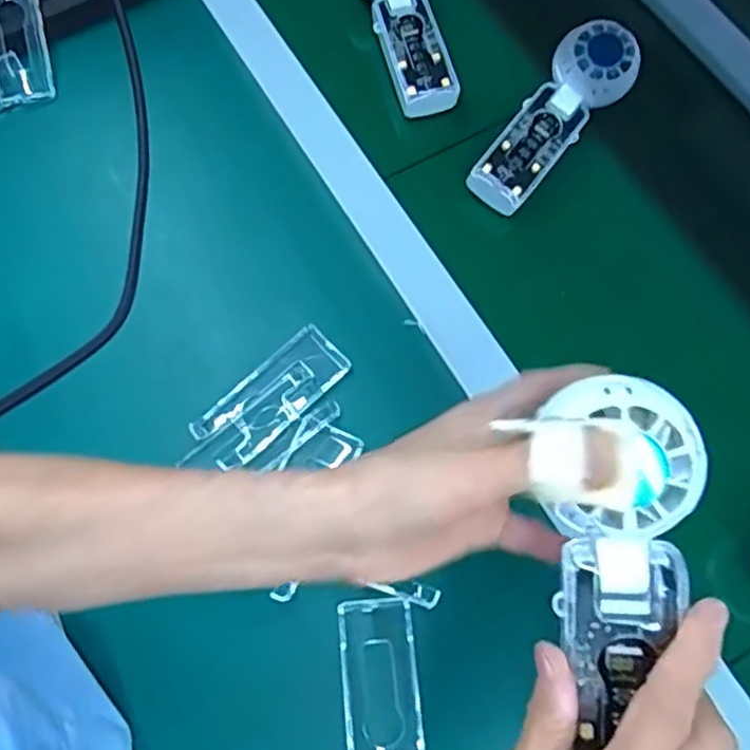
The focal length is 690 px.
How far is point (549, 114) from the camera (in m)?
0.504
